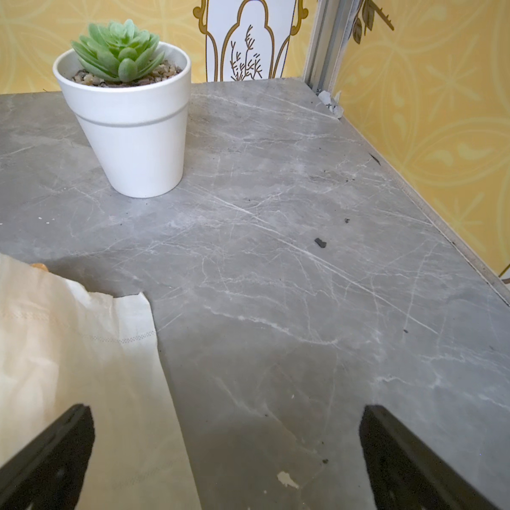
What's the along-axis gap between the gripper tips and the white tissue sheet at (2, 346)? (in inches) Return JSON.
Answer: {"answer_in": 0.8}
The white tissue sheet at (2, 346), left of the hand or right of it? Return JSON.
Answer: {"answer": "left"}
